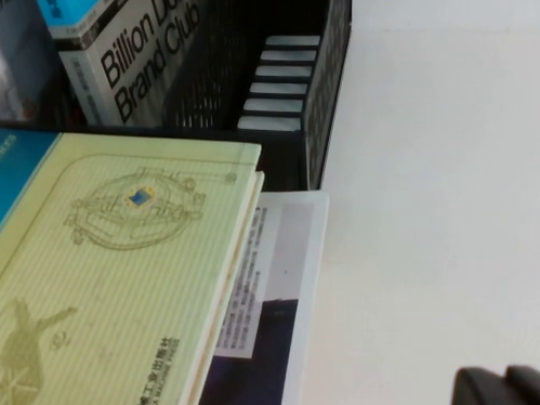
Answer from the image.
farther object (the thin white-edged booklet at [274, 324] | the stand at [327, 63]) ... stand
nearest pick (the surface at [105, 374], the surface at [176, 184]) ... surface at [105, 374]
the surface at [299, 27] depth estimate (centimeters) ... 62.5
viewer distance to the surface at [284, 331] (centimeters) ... 34.1
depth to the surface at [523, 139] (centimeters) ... 50.6
